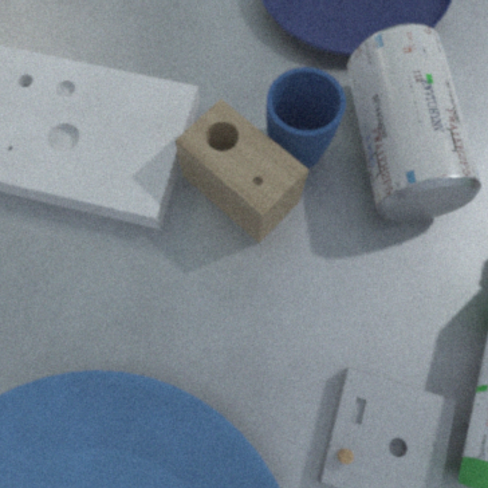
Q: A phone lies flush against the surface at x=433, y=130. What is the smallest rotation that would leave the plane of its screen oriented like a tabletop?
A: Approx. 1°
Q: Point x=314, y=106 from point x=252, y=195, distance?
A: Approx. 9.6 cm
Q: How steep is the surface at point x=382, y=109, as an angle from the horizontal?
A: Approx. 49°
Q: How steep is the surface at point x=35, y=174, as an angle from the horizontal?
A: Approx. 0°
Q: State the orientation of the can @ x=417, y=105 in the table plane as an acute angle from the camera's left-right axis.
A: Approx. 83°
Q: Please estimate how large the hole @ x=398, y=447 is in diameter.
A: Approx. 1.1 cm
